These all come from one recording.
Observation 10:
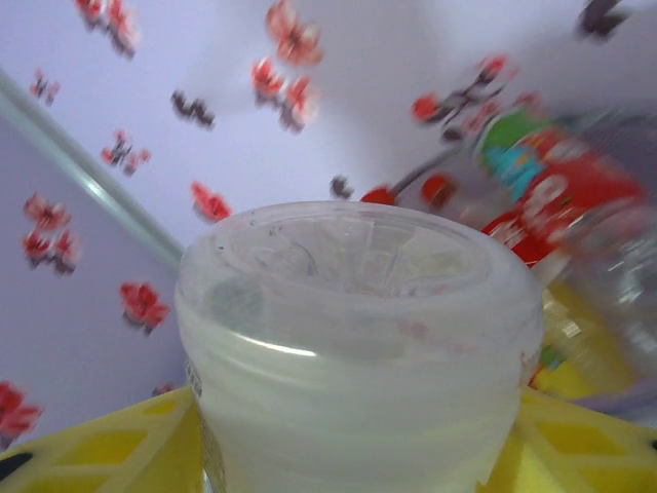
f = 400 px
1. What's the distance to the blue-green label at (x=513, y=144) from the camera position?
28.5 cm.
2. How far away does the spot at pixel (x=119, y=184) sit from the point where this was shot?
76.6 cm.
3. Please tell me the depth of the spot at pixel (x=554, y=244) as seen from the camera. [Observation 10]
25.1 cm.
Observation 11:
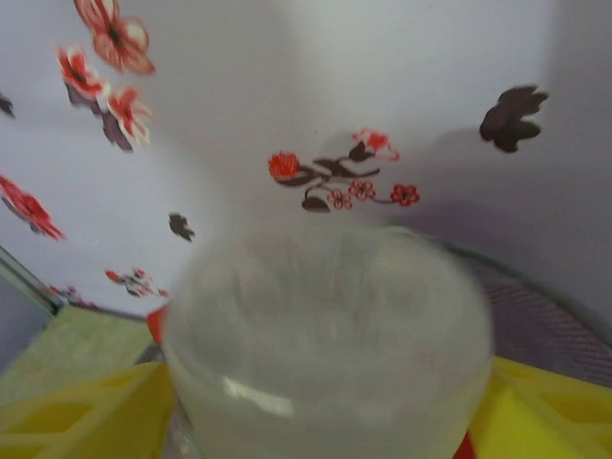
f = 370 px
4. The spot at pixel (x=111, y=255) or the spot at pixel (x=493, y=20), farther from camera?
The spot at pixel (x=111, y=255).
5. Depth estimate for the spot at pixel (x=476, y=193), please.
25.9 cm.
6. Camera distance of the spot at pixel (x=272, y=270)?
12.2 cm.
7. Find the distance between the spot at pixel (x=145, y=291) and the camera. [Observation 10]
82.0 cm.
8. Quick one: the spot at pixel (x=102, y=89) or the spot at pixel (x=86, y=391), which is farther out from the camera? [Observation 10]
The spot at pixel (x=86, y=391).
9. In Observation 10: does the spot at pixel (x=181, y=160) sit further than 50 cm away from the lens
Yes.
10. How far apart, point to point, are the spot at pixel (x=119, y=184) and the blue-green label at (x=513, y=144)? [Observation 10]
72.4 cm.
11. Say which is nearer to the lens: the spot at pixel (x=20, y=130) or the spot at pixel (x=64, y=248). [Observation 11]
The spot at pixel (x=20, y=130).
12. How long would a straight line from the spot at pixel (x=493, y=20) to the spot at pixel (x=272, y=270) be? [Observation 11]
17.2 cm.
